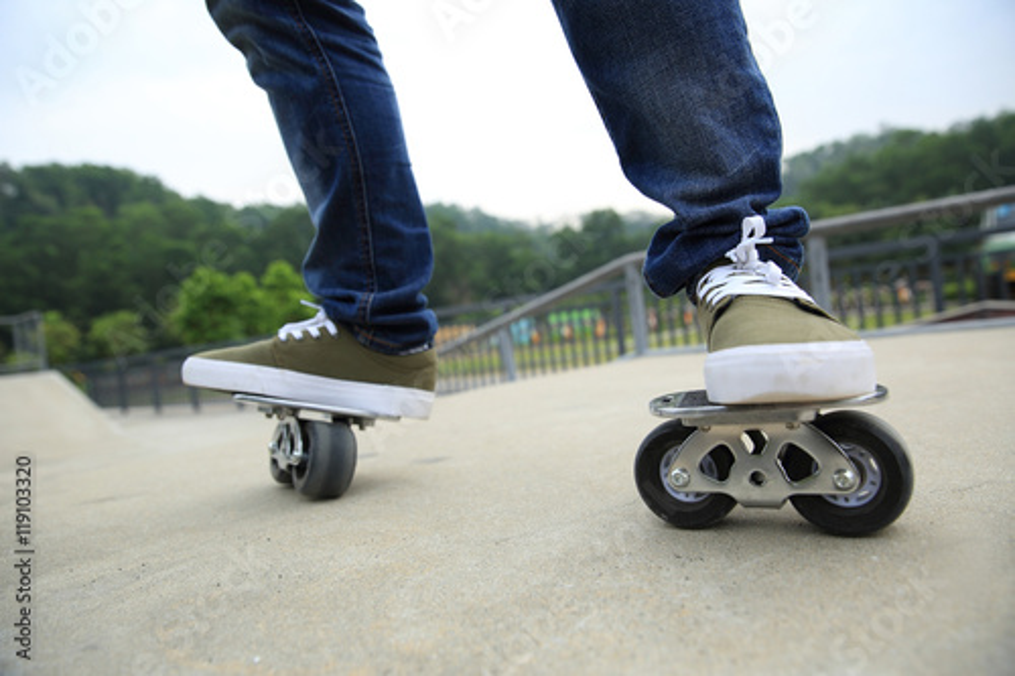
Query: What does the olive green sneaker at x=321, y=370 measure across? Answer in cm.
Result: Maybe 8.7 centimeters.
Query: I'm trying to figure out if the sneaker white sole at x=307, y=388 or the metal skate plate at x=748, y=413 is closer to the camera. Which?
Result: The closer one is the metal skate plate.
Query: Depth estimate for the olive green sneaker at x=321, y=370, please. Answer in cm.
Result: About 70.8 centimeters from the camera.
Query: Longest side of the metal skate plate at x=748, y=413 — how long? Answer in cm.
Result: Roughly 14.5 centimeters.
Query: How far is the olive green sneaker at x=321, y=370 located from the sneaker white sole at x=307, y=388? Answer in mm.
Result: 22 millimeters
